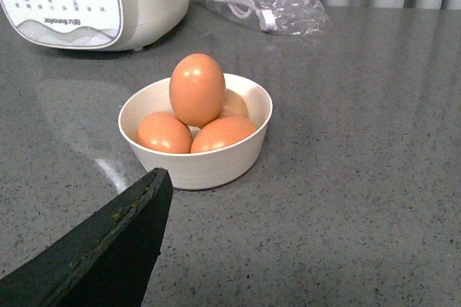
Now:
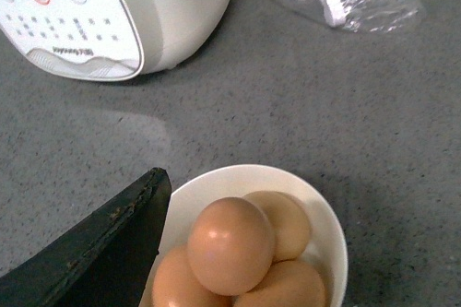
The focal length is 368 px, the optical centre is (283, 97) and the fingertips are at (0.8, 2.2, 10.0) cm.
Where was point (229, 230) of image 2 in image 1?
[198, 70]
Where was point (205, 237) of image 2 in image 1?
[182, 76]
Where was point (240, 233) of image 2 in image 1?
[205, 72]
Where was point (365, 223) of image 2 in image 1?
[286, 122]
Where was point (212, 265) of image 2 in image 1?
[185, 96]
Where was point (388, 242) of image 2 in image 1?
[302, 129]
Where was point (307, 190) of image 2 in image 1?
[248, 84]
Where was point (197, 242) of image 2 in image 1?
[176, 81]
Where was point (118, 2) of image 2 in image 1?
out of view
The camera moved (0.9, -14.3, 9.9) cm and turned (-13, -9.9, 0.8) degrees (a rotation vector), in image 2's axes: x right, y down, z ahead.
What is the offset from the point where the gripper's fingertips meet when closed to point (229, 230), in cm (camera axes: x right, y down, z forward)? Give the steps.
Match in image 1: (198, 70)
Lens distortion: small
With the camera's turn undone = (198, 70) rotated by (13, 9.9, -0.8) degrees = (260, -14)
Shift in y = -14 − 230 = -244 px
Pixels from centre = -14 − 97 = -111 px
Depth = (focal length × move down − pixels from centre × move ahead) / shift = (368 × (-14.3) − (-111) × 9.9) / (-244) = (-5262.4 − (-1098.9)) / (-244) = -4163.5 / (-244) = 17.1 cm
Right of the camera = (x − centre x) × depth / focal length = (229 − 283) × 17.1 / 368 = -2.5 cm
Down from the camera = (y − centre y) × depth / focal length = (230 − 97) × 17.1 / 368 = 6.2 cm
Offset = (right, down, depth) − fingertips = (-2.5, 6.2, 17.1) − (0.8, 2.2, 10.0) = (-3.3, 4.0, 7.1) cm
Would closing now pinch that exact spot? no
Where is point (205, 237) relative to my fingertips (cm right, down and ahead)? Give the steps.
Match in image 1: (182, 76)
Lens distortion: small
With the camera's turn undone = (182, 76) rotated by (13, 9.9, -0.8) degrees = (245, -7)
Shift in y = -7 − 237 = -244 px
Pixels from centre = -7 − 97 = -104 px
Depth = (focal length × move down − pixels from centre × move ahead) / shift = (368 × (-14.3) − (-104) × 9.9) / (-244) = (-5262.4 − (-1029.6)) / (-244) = -4232.8 / (-244) = 17.3 cm
Right of the camera = (x − centre x) × depth / focal length = (205 − 283) × 17.3 / 368 = -3.7 cm
Down from the camera = (y − centre y) × depth / focal length = (237 − 97) × 17.3 / 368 = 6.6 cm
Offset = (right, down, depth) − fingertips = (-3.7, 6.6, 17.3) − (0.8, 2.2, 10.0) = (-4.5, 4.4, 7.3) cm
Would closing now pinch that exact spot? no
